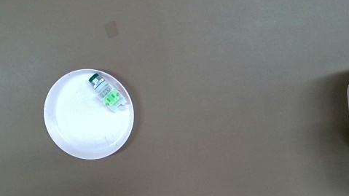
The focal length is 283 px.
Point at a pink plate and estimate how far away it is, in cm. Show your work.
Location: (75, 135)
Edges: (43, 114), (133, 114)
Size in pixels = 133 − 43 = 90 px
Actual size ≈ 18.5 cm
Depth = focal length × actual size / size in pixels = 283 × 18.5 / 90 = 58.2 cm
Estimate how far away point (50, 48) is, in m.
0.577
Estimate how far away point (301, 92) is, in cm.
56.1
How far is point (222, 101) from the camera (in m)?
0.572
